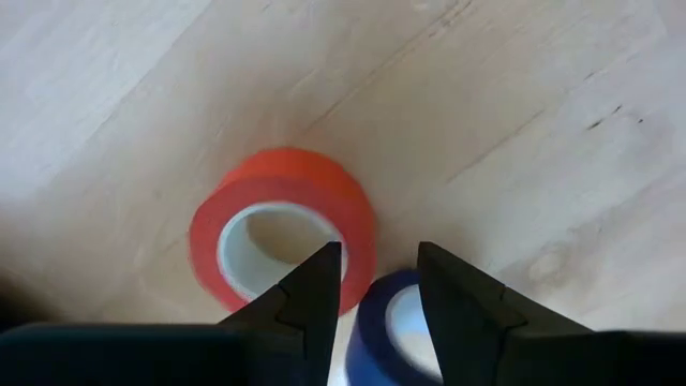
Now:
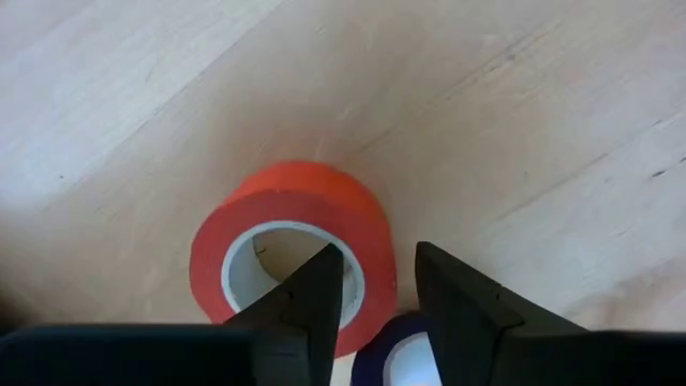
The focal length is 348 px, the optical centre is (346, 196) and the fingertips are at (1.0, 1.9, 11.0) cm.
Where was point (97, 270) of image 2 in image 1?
[90, 252]
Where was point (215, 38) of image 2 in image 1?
[168, 25]
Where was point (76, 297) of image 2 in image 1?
[74, 278]
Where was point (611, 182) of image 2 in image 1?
[554, 136]
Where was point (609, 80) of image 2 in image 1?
[541, 38]
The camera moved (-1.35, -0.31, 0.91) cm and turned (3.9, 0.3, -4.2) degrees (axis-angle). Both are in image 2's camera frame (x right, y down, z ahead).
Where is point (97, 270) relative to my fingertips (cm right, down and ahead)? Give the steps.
Same point in image 1: (90, 252)
Lens distortion: small
Without the rotation = (90, 252) rotated by (-3.9, -0.3, 4.2) degrees = (80, 257)
Shift in x = 80 − 97 = -17 px
Pixels from centre = 80 − 346 = -266 px
Depth = (focal length × move right − pixels from centre × move ahead) / shift = (348 × (-1.35) − (-266) × 0.91) / (-17) = (-469.8 − (-242.06)) / (-17) = -227.74 / (-17) = 13.4 cm
Right of the camera = (x − centre x) × depth / focal length = (97 − 346) × 13.4 / 348 = -9.6 cm
Down from the camera = (y − centre y) × depth / focal length = (270 − 196) × 13.4 / 348 = 2.8 cm
Offset = (right, down, depth) − fingertips = (-9.6, 2.8, 13.4) − (1.0, 1.9, 11.0) = (-10.6, 0.9, 2.4) cm
Between the fingers? no
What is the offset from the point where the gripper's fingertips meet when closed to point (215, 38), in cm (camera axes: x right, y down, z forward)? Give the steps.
Same point in image 1: (168, 25)
Lens distortion: small
Without the rotation = (168, 25) rotated by (-3.9, -0.3, 4.2) degrees = (183, 41)
Shift in x = 183 − 215 = -32 px
Pixels from centre = 183 − 346 = -163 px
Depth = (focal length × move right − pixels from centre × move ahead) / shift = (348 × (-1.35) − (-163) × 0.91) / (-32) = (-469.8 − (-148.33)) / (-32) = -321.47 / (-32) = 10.0 cm
Right of the camera = (x − centre x) × depth / focal length = (215 − 346) × 10.0 / 348 = -3.8 cm
Down from the camera = (y − centre y) × depth / focal length = (38 − 196) × 10.0 / 348 = -4.5 cm
Offset = (right, down, depth) − fingertips = (-3.8, -4.5, 10.0) − (1.0, 1.9, 11.0) = (-4.8, -6.4, -1.0) cm
Between the fingers? no
